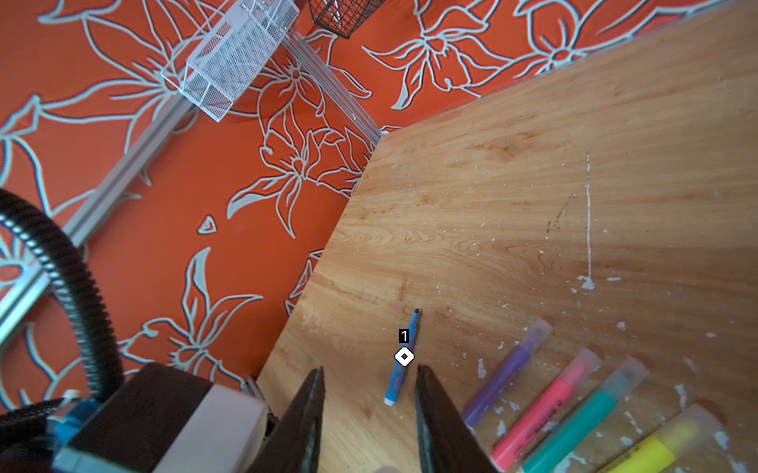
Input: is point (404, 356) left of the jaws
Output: Nope.
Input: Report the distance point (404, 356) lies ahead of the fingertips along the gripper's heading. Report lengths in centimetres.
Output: 19.2 cm.
